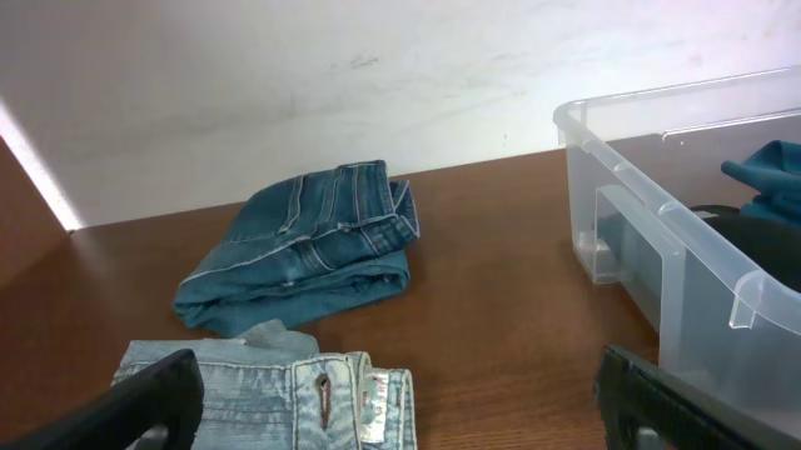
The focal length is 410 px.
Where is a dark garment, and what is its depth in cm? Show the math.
Position in the image: (307, 260)
Opposite edges: (179, 288), (416, 213)
Span in the image = √((416 - 179)² + (288 - 213)²) = 249 px
Real span ≈ 23.7 cm
Distance from the camera = focal length · real span / span in the image = 410 · 23.7 / 249 = 39.0 cm
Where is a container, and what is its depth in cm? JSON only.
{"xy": [648, 139], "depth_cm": 36.2}
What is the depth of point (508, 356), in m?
0.303
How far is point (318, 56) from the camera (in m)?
0.556
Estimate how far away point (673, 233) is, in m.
0.190
